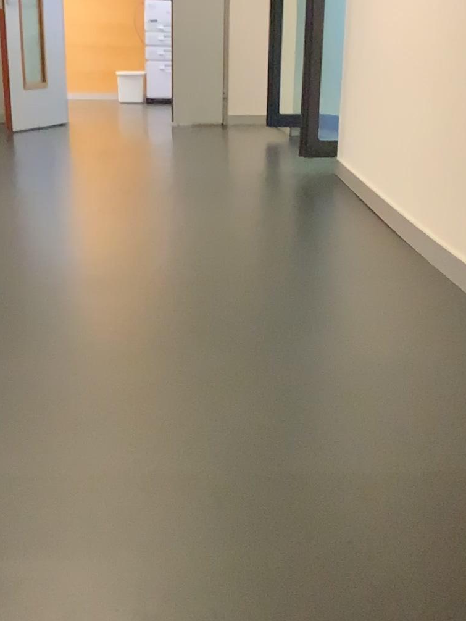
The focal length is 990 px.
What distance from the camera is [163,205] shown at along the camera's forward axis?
4.27m

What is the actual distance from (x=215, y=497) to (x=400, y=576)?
351 millimetres

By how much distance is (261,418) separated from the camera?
191cm

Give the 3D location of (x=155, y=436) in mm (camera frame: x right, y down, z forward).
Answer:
(-144, 234, 1806)

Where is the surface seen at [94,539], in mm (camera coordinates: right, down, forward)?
(-203, 334, 1418)

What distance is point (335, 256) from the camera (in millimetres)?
3364

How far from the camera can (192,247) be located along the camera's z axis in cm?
346

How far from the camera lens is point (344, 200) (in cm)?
445

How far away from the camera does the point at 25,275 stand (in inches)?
119

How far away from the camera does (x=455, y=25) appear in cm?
309

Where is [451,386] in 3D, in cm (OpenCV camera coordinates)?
(46, 16, 210)

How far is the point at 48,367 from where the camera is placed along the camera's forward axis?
219cm

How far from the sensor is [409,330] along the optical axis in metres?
2.51
